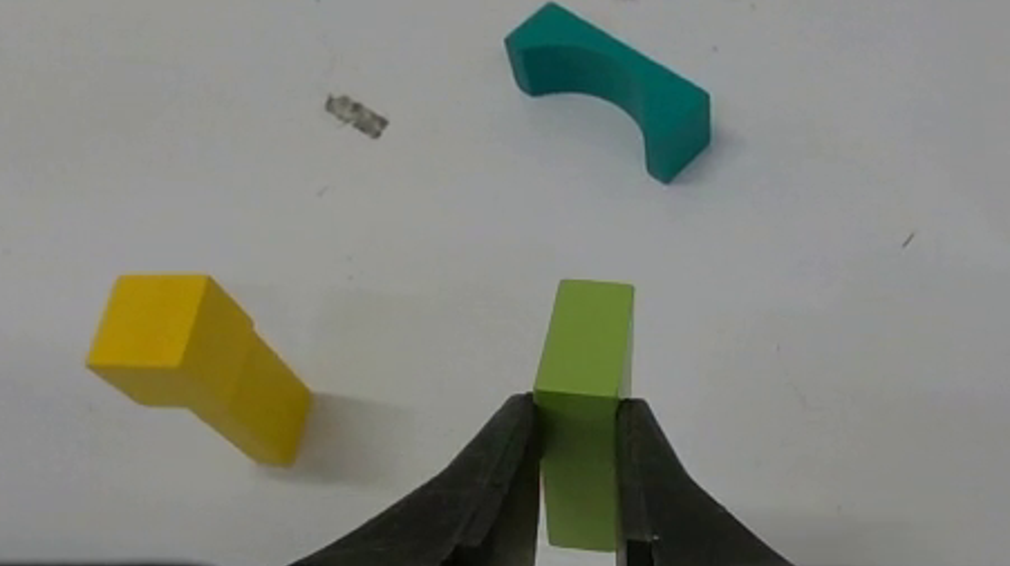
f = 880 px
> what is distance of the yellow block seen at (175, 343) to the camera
Approximately 20.2 cm
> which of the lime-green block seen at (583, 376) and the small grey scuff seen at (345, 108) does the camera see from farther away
The small grey scuff
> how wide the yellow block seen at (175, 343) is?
Approximately 2.7 cm
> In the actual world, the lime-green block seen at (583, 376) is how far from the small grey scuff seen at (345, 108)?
Approximately 23.7 cm
